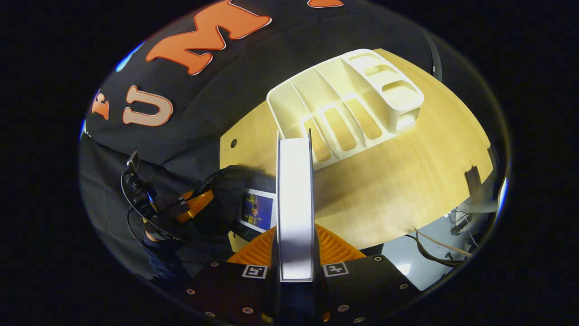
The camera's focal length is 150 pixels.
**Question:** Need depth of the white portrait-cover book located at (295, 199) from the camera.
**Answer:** 12.1 centimeters

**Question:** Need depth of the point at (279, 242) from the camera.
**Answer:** 10.9 centimeters

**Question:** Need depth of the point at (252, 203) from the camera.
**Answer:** 50.2 centimeters

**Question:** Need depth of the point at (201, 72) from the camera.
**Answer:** 35.3 centimeters

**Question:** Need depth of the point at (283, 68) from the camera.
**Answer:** 46.9 centimeters

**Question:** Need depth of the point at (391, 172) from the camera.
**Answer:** 30.5 centimeters

